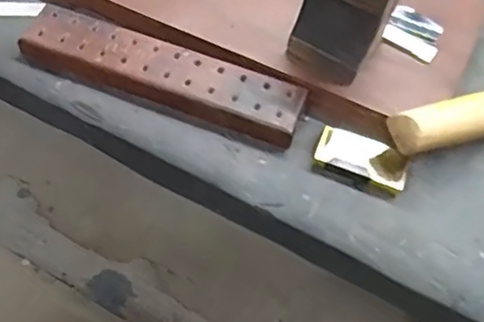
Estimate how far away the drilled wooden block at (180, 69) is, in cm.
50.4
